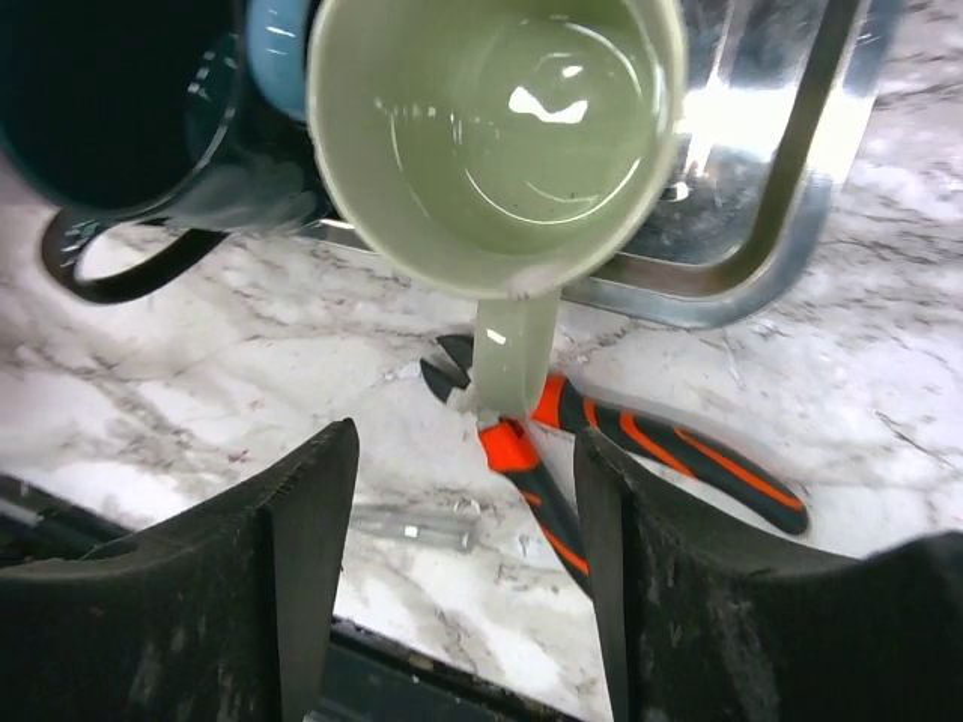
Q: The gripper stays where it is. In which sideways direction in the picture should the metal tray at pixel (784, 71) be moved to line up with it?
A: left
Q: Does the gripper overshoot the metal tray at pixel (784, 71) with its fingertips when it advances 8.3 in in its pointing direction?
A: yes
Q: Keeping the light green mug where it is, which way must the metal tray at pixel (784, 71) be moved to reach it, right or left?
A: left
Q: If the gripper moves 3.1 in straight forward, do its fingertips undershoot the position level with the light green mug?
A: yes
